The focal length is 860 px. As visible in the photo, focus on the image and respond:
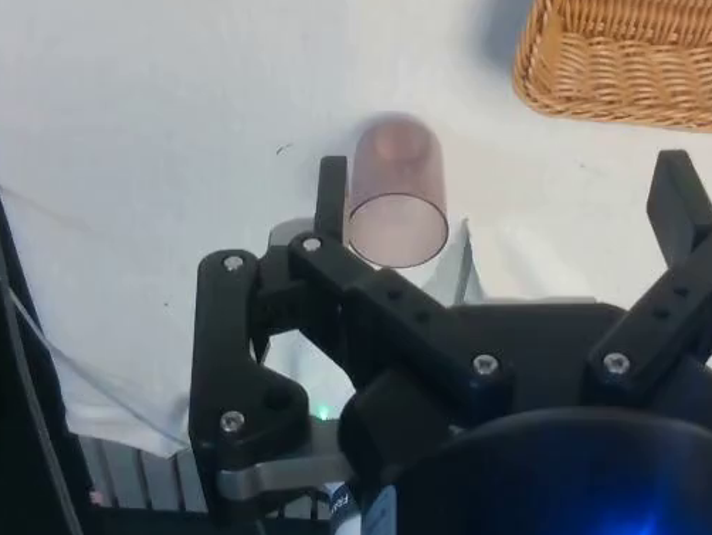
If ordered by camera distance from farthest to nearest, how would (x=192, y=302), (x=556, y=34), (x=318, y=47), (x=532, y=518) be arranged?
1. (x=192, y=302)
2. (x=318, y=47)
3. (x=556, y=34)
4. (x=532, y=518)

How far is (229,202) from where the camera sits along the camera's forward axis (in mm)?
685

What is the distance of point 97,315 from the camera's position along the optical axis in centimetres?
79.2

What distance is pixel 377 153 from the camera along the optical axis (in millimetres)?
608

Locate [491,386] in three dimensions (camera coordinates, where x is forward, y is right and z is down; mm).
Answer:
(129, 20, 18)

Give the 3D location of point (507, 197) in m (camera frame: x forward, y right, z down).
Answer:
(0.672, 0.118, -0.054)

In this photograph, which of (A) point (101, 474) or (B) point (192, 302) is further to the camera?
(A) point (101, 474)

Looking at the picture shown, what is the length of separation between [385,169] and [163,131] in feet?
0.564

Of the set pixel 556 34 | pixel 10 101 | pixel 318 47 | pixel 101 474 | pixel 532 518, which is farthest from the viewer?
pixel 101 474

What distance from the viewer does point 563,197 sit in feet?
2.197

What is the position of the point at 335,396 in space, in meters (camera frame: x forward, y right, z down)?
(0.857, -0.021, 0.129)

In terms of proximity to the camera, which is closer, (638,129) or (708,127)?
(708,127)

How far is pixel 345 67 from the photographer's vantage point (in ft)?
1.949

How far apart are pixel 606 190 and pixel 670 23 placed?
0.144 m

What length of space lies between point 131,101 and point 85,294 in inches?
8.71

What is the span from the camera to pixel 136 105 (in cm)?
62.4

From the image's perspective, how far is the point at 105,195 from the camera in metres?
0.685

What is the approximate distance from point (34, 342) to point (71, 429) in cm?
13.7

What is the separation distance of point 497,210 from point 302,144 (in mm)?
163

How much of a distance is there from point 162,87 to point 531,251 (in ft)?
1.043

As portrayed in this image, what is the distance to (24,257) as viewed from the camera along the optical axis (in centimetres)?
74.0

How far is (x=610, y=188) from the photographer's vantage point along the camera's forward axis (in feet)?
2.168

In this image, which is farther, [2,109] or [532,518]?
[2,109]
